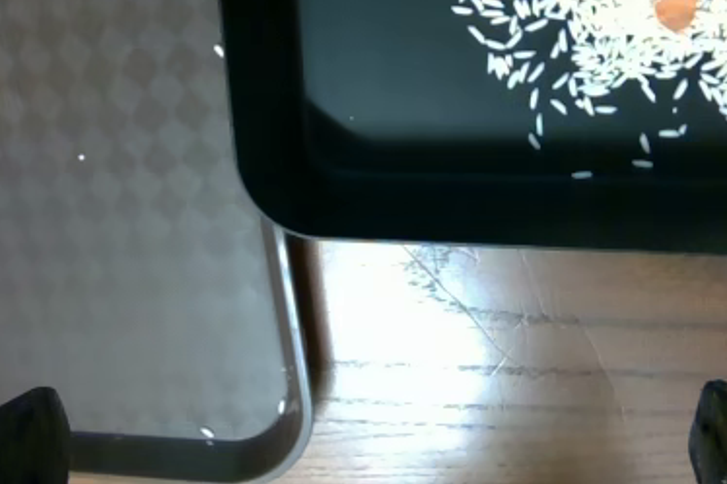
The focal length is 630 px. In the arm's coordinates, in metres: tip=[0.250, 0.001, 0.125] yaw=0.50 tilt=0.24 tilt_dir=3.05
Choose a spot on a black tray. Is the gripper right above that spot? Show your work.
Black tray: at (383, 152)
Going straight down, the gripper lands at: (442, 211)
Error right in the picture ≈ -0.024 m
Error up in the picture ≈ 0.015 m
Picture right, in the arm's axes = (cos(yaw), sin(yaw)) = (cos(0.50), sin(0.50)) = (0.878, 0.479)
Picture up, in the arm's axes = (-sin(yaw), cos(yaw)) = (-0.479, 0.878)
Move = error right × picture right + error up × picture up = -0.024 × (0.878, 0.479) + 0.015 × (-0.479, 0.878) = (-0.028, 0.002) m
New position = tip + move = (0.250, 0.001) + (-0.028, 0.002) = (0.222, 0.003) m
Length of the move = √((-0.028)² + 0.002²) = 0.028 m
Lined up (within 0.02 m)? 0.028 ≥ 0.02, so no
